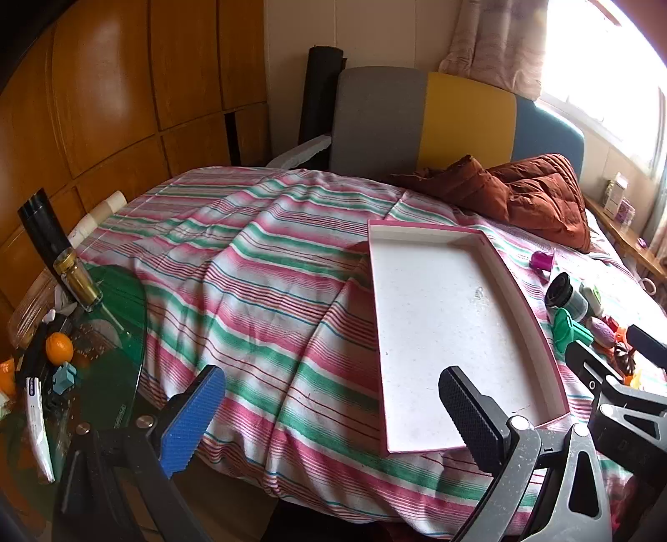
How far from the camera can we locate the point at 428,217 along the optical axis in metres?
0.42

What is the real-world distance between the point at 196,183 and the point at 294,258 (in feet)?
1.57

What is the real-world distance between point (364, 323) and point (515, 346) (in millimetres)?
179

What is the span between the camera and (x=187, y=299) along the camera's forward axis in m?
0.29

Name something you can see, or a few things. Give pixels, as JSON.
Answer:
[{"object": "bottle", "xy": [79, 283]}, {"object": "green glass side table", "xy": [112, 334]}]

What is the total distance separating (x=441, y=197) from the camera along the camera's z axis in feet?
1.54

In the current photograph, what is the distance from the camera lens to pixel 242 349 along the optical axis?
24.2cm

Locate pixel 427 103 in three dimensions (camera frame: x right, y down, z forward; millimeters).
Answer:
(372, -733, 748)

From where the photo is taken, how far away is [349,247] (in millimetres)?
360

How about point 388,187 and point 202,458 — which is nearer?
point 202,458

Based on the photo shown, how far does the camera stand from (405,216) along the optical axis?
1.379 feet

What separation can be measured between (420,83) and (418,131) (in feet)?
0.72

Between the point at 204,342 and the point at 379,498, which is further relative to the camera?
the point at 204,342

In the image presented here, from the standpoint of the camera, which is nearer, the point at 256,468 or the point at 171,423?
the point at 171,423

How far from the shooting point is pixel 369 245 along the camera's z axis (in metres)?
0.31

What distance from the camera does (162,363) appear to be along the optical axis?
21.4 cm

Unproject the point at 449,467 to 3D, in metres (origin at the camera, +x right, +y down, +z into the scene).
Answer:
(0.097, 0.145, 0.157)

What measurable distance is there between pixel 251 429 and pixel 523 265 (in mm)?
449
